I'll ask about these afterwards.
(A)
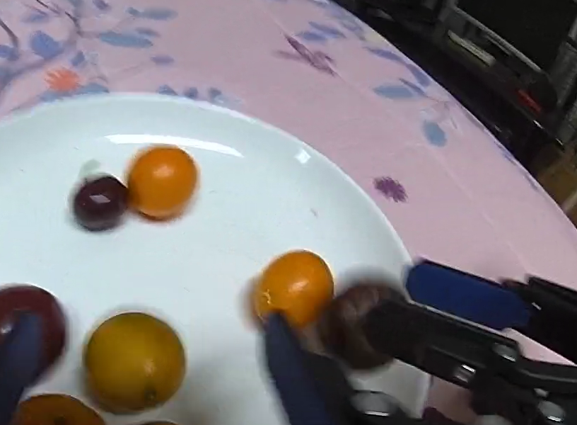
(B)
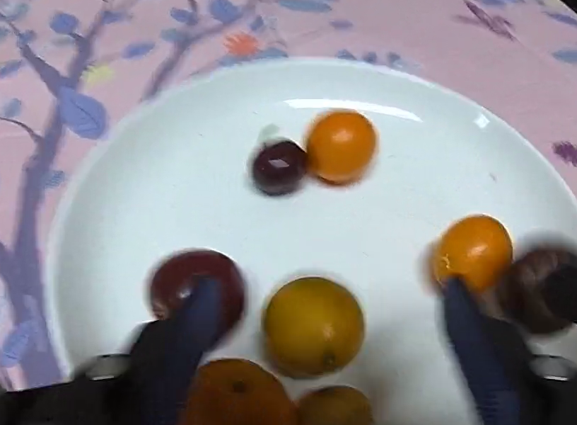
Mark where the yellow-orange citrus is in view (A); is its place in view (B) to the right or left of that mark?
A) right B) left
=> A
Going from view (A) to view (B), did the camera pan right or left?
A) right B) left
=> B
